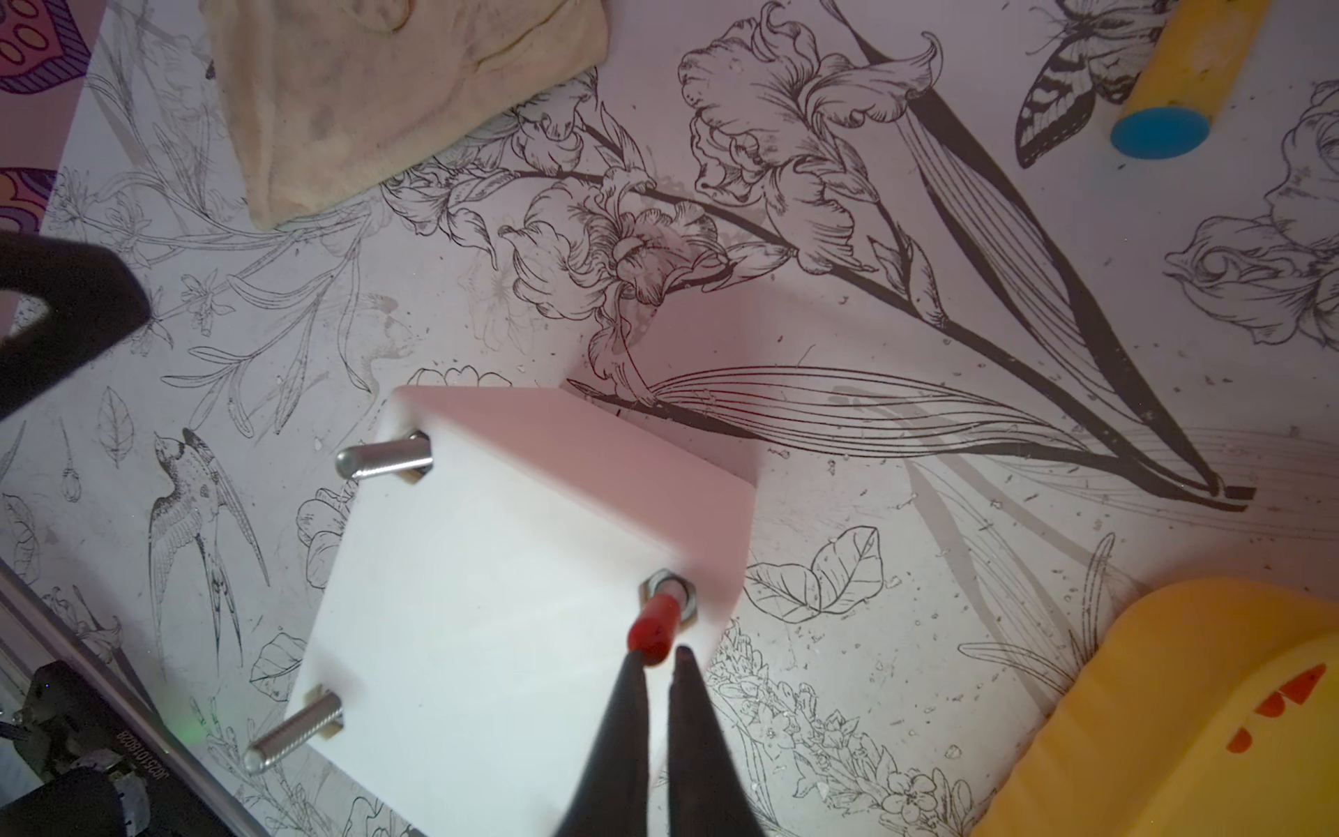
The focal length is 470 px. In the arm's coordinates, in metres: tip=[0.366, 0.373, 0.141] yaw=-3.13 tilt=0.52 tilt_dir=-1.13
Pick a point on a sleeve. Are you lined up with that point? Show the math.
Sleeve: at (656, 627)
Spot straight below the gripper: (677, 637)
Offset right in the picture: about -0.001 m
Offset up in the picture: about 0.008 m
Picture right, in the arm's axes = (cos(yaw), sin(yaw)) = (cos(-3.13), sin(-3.13)) = (-1.000, -0.012)
Picture up, in the arm's axes = (-sin(yaw), cos(yaw)) = (0.012, -1.000)
Move = offset right * picture right + offset up * picture up = -0.001 * (-1.000, -0.012) + 0.008 * (0.012, -1.000) = (0.001, -0.008) m
Goal = tip + move = (0.366, 0.373) + (0.001, -0.008) = (0.367, 0.365) m
Distance to move = sqrt(0.001^2 + (-0.008)^2) = 0.008 m
Lined up (within 0.02 m)? 0.008 < 0.02, so yes
